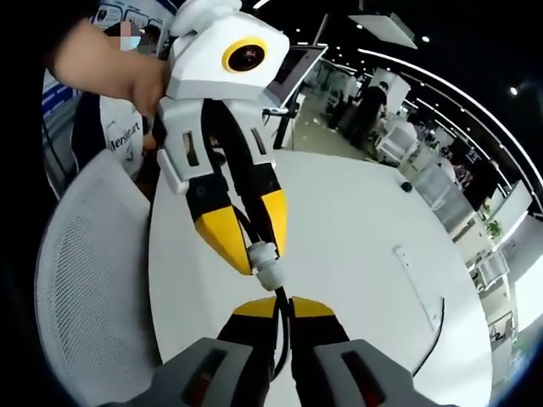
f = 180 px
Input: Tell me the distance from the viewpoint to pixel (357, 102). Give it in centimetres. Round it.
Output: 299 cm
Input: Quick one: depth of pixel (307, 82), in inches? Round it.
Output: 175 in
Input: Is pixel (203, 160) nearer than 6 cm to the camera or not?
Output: no
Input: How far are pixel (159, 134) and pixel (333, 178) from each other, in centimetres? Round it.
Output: 55 cm
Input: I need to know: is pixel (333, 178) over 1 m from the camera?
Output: no
